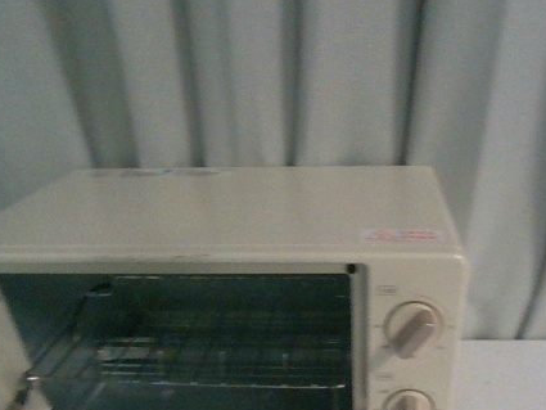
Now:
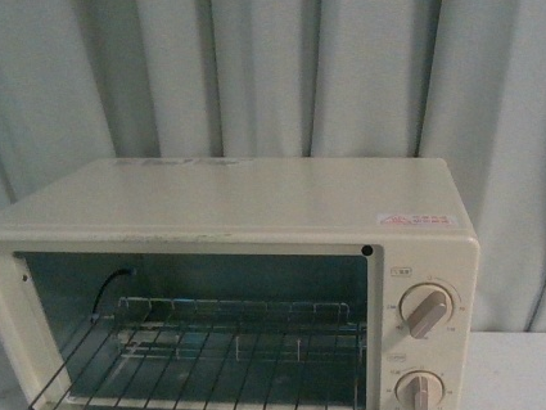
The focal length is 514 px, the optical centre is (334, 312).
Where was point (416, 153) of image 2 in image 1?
[403, 159]
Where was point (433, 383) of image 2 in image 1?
[422, 402]
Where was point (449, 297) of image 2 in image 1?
[436, 316]
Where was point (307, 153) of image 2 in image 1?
[290, 161]
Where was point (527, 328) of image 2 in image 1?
[518, 335]
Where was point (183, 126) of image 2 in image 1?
[162, 135]
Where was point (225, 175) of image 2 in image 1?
[205, 187]
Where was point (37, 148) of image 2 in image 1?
[11, 159]
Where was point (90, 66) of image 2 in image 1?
[63, 74]
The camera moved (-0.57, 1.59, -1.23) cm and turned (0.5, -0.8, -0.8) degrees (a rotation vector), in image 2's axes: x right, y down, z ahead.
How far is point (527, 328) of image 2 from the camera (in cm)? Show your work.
In image 1: (518, 335)
Lens distortion: small
With the camera's turn undone = (518, 335) rotated by (-0.5, 0.8, 0.8) degrees = (526, 342)
Parallax in y = 342 - 328 = 14 px
Pixels from centre = 342 - 312 = 30 px
Depth = (focal length * move down - pixels from centre * move ahead) / parallax = (514 * 1.59 - 30 * (-1.23)) / 14 = (817.26 - (-36.9)) / 14 = 854.16 / 14 = 61.0 cm
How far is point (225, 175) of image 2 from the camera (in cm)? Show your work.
In image 1: (205, 187)
Lens distortion: small
With the camera's turn undone = (205, 187) rotated by (-0.5, 0.8, 0.8) degrees = (215, 190)
Parallax in y = 190 - 175 = 15 px
Pixels from centre = 190 - 312 = -122 px
Depth = (focal length * move down - pixels from centre * move ahead) / parallax = (514 * 1.59 - (-122) * (-1.23)) / 15 = (817.26 - 150.06) / 15 = 667.2 / 15 = 44.5 cm
